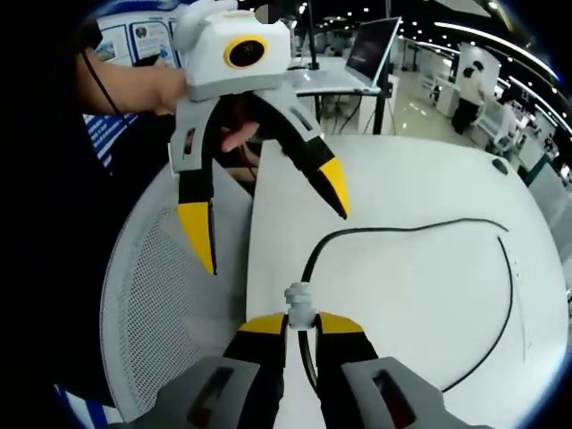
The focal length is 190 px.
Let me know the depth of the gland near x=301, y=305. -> approx. 114 mm
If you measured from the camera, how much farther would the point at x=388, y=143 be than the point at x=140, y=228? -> approx. 290 mm
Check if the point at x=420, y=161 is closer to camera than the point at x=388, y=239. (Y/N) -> N
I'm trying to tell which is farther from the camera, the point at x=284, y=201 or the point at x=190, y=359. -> the point at x=284, y=201
